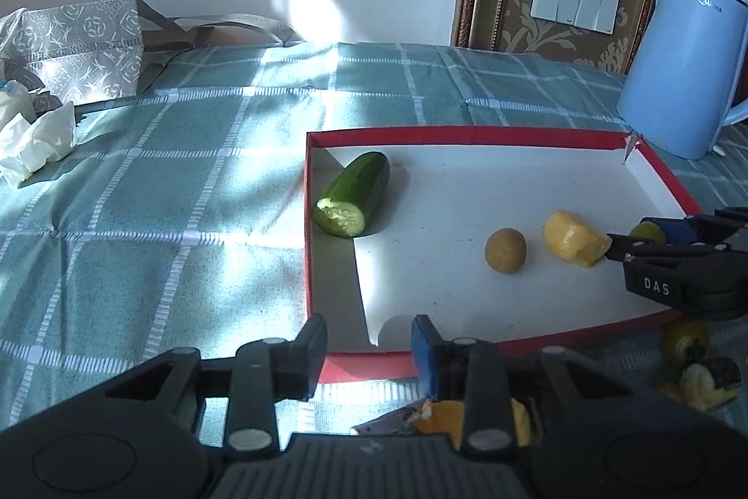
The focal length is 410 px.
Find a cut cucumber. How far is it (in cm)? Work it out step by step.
Position in the image: (353, 194)
Edges: (336, 179), (375, 209)
Size in the image = sqrt((375 - 336)^2 + (209 - 179)^2) = 49 px
Actual size: about 3.2 cm
Distance from the camera = focal length * actual size / size in the image = 410 * 3.2 / 49 = 26.8 cm
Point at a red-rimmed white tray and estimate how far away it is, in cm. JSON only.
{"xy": [493, 135], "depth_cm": 32.7}
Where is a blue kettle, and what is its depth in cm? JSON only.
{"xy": [699, 62], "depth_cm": 33.9}
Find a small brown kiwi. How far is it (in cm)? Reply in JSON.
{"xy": [505, 248], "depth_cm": 23.4}
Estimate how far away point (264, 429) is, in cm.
6.4
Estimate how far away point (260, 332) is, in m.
0.21
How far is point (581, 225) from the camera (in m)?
0.25
